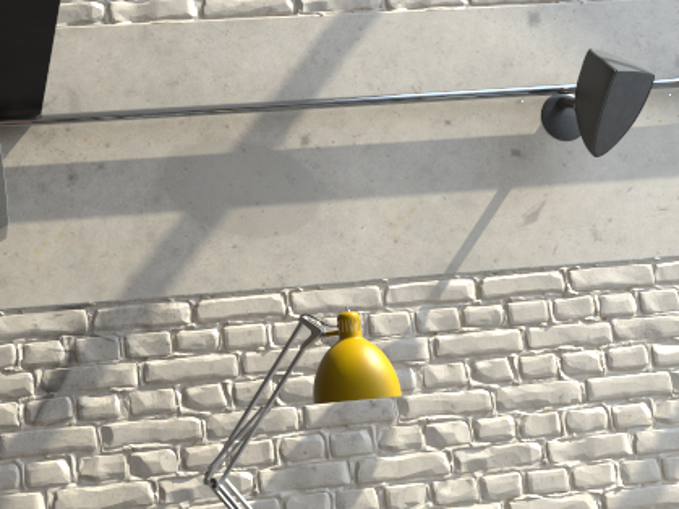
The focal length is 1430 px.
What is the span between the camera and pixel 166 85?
13.1 ft

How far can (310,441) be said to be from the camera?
3980 millimetres

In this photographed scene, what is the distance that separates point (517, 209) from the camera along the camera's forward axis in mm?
4205

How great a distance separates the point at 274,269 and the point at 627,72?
1.11m

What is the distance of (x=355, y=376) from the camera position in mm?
3241

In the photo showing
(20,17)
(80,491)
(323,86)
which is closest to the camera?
(20,17)

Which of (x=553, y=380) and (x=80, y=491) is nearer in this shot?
(x=80, y=491)

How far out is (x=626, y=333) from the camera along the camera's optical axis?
4234mm

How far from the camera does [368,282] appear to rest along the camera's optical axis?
13.4ft

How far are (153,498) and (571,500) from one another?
1159 mm

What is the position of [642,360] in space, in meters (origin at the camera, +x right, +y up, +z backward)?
(0.85, -0.29, -4.23)

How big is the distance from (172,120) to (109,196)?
282 mm

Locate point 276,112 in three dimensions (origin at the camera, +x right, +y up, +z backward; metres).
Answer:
(-0.18, 0.40, -4.07)

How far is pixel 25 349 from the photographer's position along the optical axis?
12.6ft

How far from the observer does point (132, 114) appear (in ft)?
12.8

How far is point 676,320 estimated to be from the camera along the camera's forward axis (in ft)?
14.0

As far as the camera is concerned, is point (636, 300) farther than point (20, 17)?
Yes

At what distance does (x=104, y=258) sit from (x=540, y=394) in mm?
1278

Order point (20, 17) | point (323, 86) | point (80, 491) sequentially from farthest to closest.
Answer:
point (323, 86), point (80, 491), point (20, 17)

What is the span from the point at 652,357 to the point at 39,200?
5.89ft

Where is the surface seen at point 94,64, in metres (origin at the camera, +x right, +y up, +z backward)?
(-0.69, 0.53, -3.96)

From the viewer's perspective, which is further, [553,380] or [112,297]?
[553,380]

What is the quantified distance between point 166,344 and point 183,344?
0.16 feet
